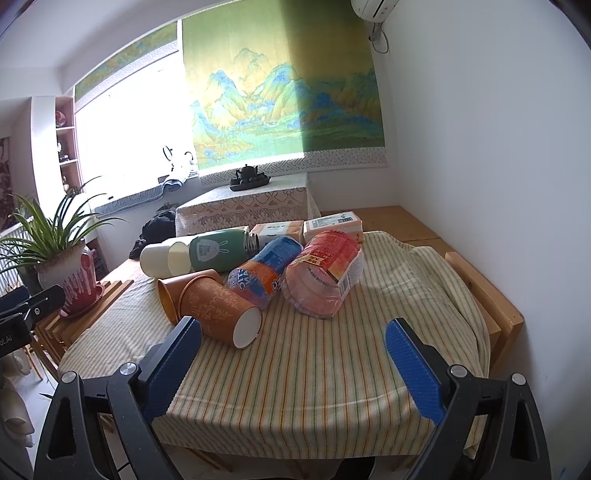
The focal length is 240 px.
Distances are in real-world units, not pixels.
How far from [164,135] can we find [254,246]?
2.56m

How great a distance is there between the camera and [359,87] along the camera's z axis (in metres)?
1.51

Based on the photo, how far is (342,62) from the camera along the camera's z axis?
1438 millimetres

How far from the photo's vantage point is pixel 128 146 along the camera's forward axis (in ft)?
7.27

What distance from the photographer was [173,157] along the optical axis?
245.8 centimetres

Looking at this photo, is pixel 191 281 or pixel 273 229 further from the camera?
pixel 273 229

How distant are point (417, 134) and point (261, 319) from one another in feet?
4.87

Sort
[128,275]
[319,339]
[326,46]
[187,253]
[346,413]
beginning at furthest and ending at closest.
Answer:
[326,46] > [128,275] > [187,253] > [319,339] > [346,413]

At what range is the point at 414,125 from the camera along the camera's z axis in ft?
4.18

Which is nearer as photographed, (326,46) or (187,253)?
(187,253)

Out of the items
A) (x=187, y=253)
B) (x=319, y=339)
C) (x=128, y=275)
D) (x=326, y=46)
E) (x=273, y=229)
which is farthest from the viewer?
(x=326, y=46)

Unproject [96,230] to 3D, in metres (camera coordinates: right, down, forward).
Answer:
(-2.305, -0.143, 2.078)

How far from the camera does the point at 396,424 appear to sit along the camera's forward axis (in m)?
0.15

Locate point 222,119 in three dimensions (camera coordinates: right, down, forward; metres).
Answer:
(-0.572, -0.959, 1.665)

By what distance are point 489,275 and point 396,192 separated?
1.19m

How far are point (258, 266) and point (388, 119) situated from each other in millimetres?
1773

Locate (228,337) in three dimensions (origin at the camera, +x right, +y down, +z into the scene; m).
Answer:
(-0.072, 0.104, 0.236)

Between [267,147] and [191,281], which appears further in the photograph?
[267,147]

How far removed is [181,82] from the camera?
1.56 m

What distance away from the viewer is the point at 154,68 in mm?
1715

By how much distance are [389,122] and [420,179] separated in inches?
22.79

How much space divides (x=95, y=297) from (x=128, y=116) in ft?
8.89

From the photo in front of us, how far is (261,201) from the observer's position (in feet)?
3.85
